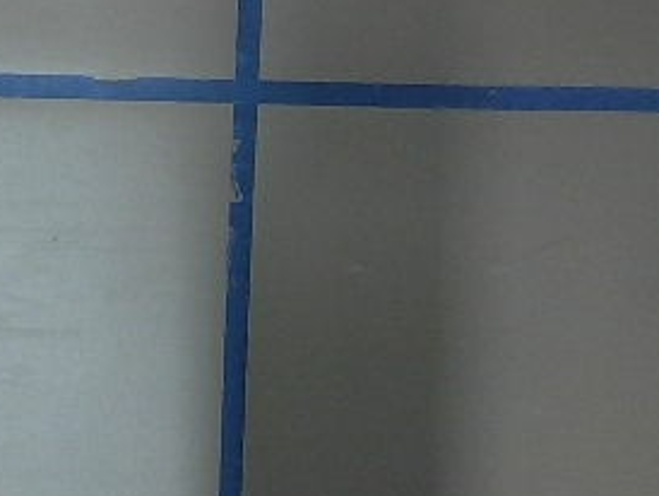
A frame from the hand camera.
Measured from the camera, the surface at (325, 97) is 0.469 m away.
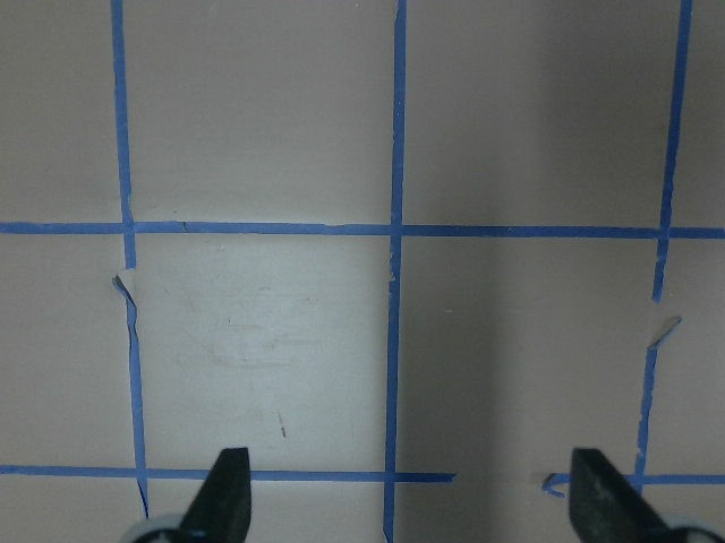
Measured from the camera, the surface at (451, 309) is 0.485 m away.
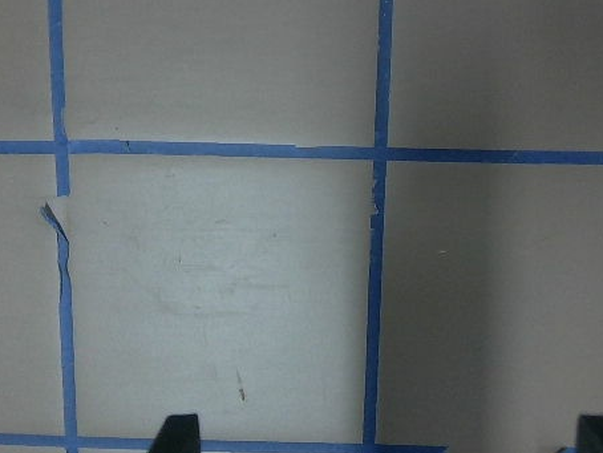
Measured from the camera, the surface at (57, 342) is 0.504 m away.
